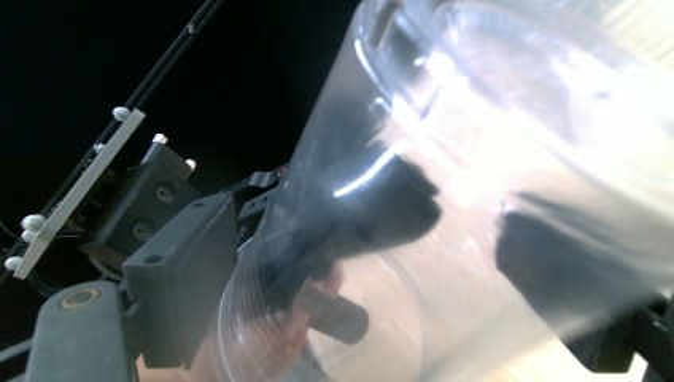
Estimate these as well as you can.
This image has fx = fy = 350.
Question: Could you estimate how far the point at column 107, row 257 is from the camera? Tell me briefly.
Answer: The depth is 13.5 cm.

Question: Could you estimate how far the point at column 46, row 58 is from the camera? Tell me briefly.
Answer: The depth is 81.9 cm.

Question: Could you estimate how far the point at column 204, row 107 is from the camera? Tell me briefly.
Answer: The depth is 98.0 cm.

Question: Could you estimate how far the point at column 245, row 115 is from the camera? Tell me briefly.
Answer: The depth is 100.4 cm.

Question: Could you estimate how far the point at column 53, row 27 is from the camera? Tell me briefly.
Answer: The depth is 82.1 cm.

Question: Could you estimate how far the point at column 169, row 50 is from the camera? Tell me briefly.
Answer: The depth is 92.2 cm.

